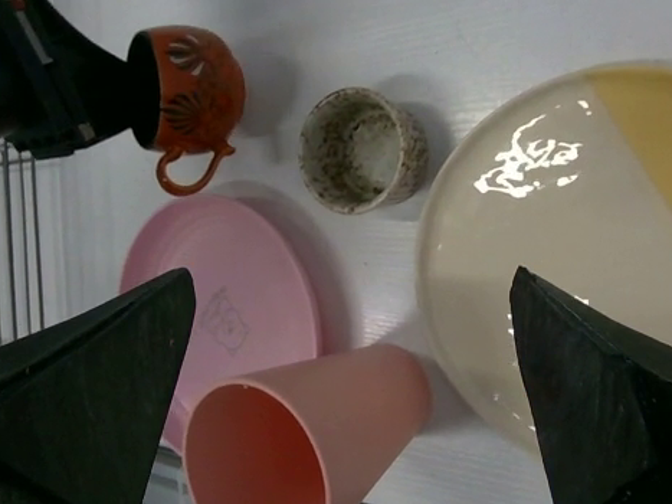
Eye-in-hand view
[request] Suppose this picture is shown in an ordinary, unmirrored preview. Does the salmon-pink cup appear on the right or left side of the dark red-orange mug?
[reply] right
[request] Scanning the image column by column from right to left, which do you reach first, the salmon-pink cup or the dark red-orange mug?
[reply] the salmon-pink cup
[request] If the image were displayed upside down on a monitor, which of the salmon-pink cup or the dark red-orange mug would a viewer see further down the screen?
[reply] the dark red-orange mug
